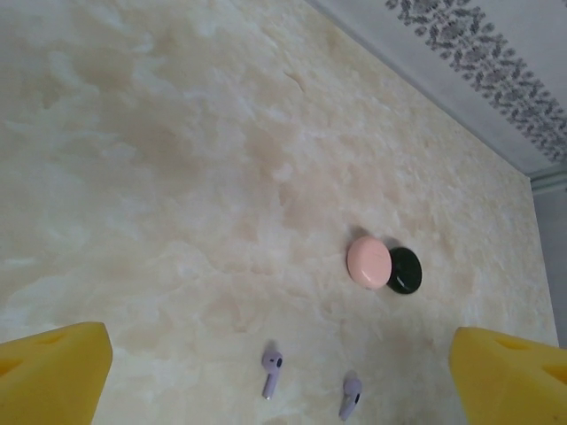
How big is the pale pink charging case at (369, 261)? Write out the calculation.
True span ≈ 4.7 cm
Edges: (369, 236), (369, 288)
Span in pixels = 288 − 236 = 52 px
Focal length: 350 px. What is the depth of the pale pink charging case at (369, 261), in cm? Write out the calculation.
Depth = focal length × true span / span in pixels = 350 × 4.7 / 52 = 31.6 cm
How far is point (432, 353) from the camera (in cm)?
37.1
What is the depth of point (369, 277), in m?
0.314
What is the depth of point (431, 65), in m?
0.498
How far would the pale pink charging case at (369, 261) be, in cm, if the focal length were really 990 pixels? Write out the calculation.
Depth = focal length × true span / span in pixels = 990 × 4.7 / 52 = 89.5 cm
